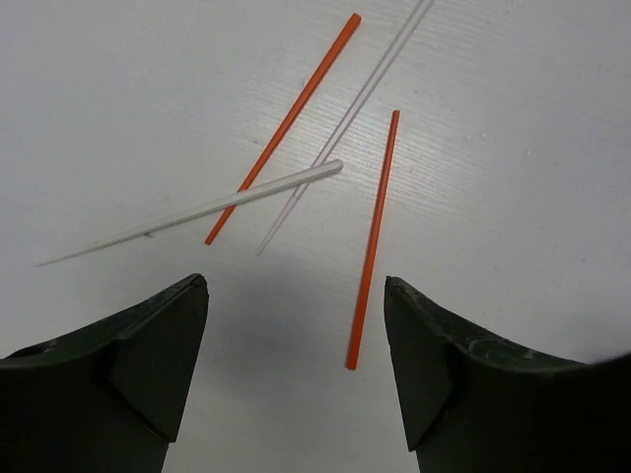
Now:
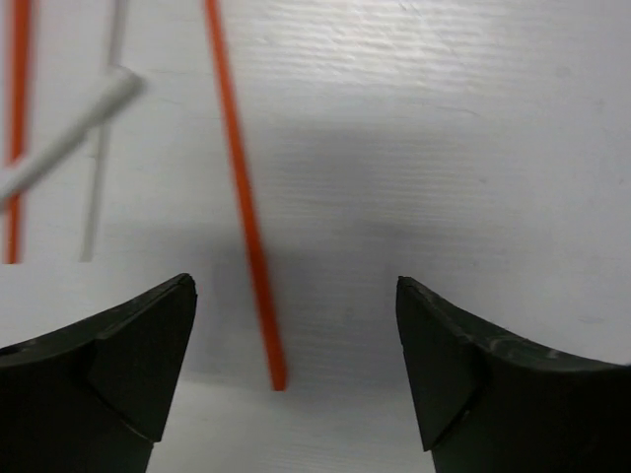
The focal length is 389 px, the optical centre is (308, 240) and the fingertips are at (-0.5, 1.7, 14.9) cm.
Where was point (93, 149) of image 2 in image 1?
[297, 193]
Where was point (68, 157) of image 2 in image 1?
[278, 193]
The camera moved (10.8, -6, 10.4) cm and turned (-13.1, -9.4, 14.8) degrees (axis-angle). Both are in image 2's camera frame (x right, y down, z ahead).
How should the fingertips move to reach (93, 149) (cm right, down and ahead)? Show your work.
Match in image 1: (297, 193)
Lens distortion: small
Corrected for the turn = (297, 193) rotated by (13.1, 9.4, -14.8) degrees = (337, 95)
Shift in x = 337 - 93 = 244 px
Pixels from centre = 337 - 308 = 29 px
Depth = (focal length * move right - pixels from centre * move ahead) / shift = (389 * 10.8 - 29 * 10.4) / 244 = (4201.2 - 301.6) / 244 = 3899.6 / 244 = 16.0 cm
Right of the camera ≈ -9.0 cm
Down from the camera ≈ -3.8 cm
From the fingertips = (right, down, depth) - fingertips = (-9.0, -3.8, 16.0) - (-0.5, 1.7, 14.9) = (-8.5, -5.5, 1.1) cm
Would closing now pinch that exact spot? no
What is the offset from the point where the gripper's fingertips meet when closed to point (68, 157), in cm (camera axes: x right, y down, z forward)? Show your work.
Match in image 1: (278, 193)
Lens distortion: small
Corrected for the turn = (278, 193) rotated by (13.1, 9.4, -14.8) degrees = (318, 101)
Shift in x = 318 - 68 = 250 px
Pixels from centre = 318 - 308 = 10 px
Depth = (focal length * move right - pixels from centre * move ahead) / shift = (389 * 10.8 - 10 * 10.4) / 250 = (4201.2 - 104) / 250 = 4097.2 / 250 = 16.4 cm
Right of the camera ≈ -10.3 cm
Down from the camera ≈ -3.5 cm
From the fingertips = (right, down, depth) - fingertips = (-10.3, -3.5, 16.4) - (-0.5, 1.7, 14.9) = (-9.8, -5.2, 1.5) cm
Would closing now pinch that exact spot? no
